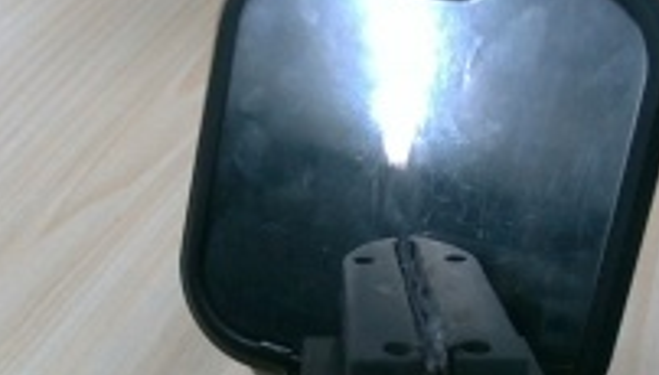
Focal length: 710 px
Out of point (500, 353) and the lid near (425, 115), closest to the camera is point (500, 353).
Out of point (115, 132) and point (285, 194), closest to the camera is point (285, 194).
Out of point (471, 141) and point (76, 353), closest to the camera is point (471, 141).
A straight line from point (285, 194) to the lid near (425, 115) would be 0.03 meters long.
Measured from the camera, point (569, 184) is 0.13 meters away.
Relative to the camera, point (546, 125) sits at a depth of 0.14 meters.
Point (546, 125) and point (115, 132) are 0.22 meters apart.
